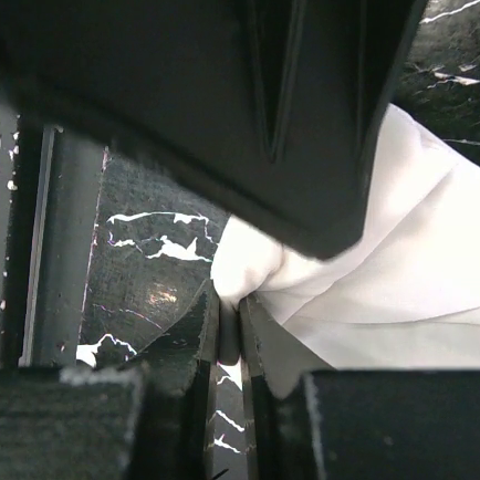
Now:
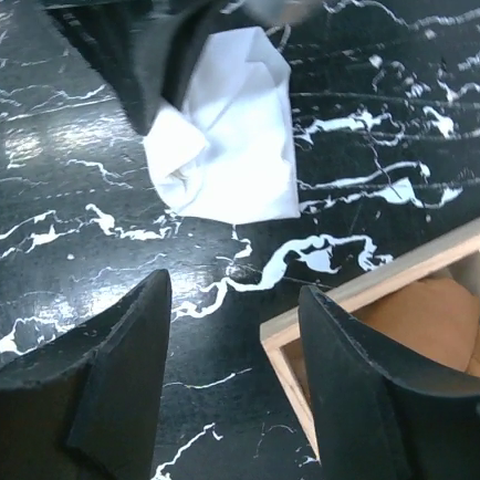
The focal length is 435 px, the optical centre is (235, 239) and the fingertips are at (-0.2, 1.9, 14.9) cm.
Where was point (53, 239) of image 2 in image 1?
[189, 260]
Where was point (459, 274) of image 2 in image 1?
out of view
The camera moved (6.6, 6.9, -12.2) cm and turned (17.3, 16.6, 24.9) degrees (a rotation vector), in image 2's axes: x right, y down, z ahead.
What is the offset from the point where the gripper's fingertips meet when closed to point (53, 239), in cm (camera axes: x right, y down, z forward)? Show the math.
Match in image 1: (189, 260)
Lens distortion: small
Corrected for the turn = (189, 260) rotated by (-17.3, -16.6, -24.9) degrees = (95, 452)
Disparity in y = 452 − 239 = 213 px
Pixels from centre = 452 − 239 = 213 px
Depth = (focal length × move down − pixels from centre × move ahead) ÷ disparity = (435 × 6.9 − 213 × (-12.2)) ÷ 213 = (3001.5 − (-2598.6)) ÷ 213 = 5600.1 ÷ 213 = 26.3 cm
Right of the camera = (x − centre x) × depth ÷ focal length = (53 − 235) × 26.3 ÷ 435 = -11.0 cm
Down from the camera = (y − centre y) × depth ÷ focal length = (239 − 239) × 26.3 ÷ 435 = 0.0 cm
From the fingertips = (right, down, depth) − fingertips = (-11.0, 0.0, 26.3) − (-0.2, 1.9, 14.9) = (-10.8, -1.9, 11.4) cm
Is that point where the fingertips would close? no
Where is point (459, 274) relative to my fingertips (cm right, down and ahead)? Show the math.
Match in image 1: out of view, so can't triangulate
Estimated depth ≈ 22.4 cm
Right of the camera ≈ 11.7 cm
Down from the camera ≈ 1.9 cm
From the fingertips = (right, down, depth) − fingertips = (11.7, 1.9, 22.4) − (-0.2, 1.9, 14.9) = (11.9, 0.0, 7.5) cm
Is that point where the fingertips would close? no
